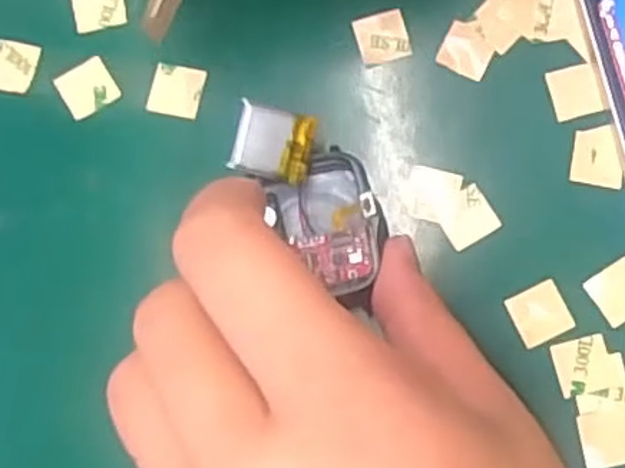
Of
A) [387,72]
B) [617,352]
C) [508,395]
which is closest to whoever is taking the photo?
[508,395]

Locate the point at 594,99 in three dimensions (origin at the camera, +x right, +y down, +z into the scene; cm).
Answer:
(8.3, -4.0, 23.6)

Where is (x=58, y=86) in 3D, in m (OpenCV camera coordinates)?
(-0.075, -0.044, 0.265)

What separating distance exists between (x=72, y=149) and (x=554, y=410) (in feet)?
0.519

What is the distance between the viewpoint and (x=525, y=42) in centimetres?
24.3

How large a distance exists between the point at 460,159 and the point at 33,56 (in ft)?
0.437

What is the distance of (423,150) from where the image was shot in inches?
9.58

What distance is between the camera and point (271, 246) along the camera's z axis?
0.553ft

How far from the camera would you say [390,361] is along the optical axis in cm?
16.2

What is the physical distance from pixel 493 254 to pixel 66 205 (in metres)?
0.125

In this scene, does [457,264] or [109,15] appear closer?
[457,264]

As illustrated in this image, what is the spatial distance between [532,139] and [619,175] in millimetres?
27

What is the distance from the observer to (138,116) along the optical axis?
25.9cm

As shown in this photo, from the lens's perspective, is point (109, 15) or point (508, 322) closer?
point (508, 322)

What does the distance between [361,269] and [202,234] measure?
68mm

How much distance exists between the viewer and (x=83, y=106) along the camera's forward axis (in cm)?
26.2

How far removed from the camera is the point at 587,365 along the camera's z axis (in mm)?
223

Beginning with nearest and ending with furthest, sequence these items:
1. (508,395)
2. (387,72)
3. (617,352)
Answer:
(508,395), (617,352), (387,72)

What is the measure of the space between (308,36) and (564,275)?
0.345ft

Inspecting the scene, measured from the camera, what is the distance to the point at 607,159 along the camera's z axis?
9.12 inches

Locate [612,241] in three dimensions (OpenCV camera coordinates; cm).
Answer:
(8.5, 0.2, 22.7)

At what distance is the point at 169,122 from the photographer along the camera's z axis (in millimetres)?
258

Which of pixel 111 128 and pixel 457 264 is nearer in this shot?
pixel 457 264
